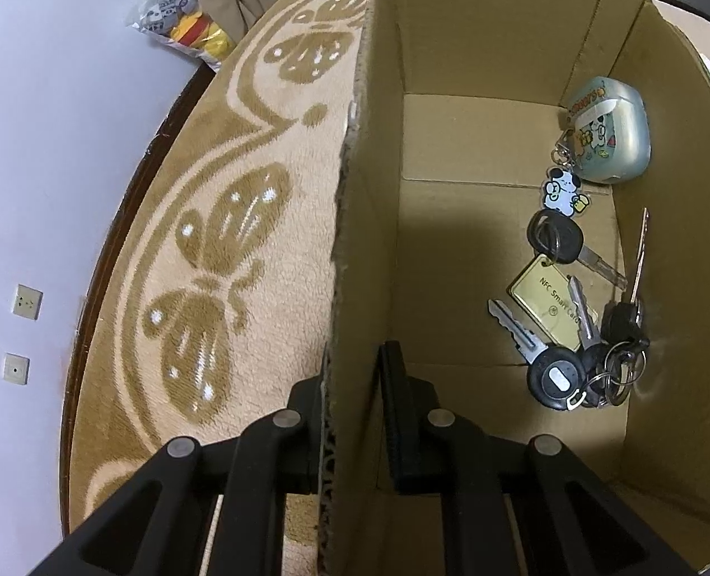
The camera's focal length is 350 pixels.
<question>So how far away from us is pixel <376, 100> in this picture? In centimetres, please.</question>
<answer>9.4 centimetres</answer>
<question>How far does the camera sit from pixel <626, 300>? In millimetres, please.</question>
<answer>141 millimetres</answer>
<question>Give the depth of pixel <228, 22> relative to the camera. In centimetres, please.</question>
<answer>71.8 centimetres</answer>
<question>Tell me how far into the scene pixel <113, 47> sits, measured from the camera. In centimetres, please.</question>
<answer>62.2 centimetres</answer>
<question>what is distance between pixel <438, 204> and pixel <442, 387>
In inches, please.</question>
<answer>3.8 inches</answer>
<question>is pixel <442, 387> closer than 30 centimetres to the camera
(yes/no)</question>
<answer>yes</answer>
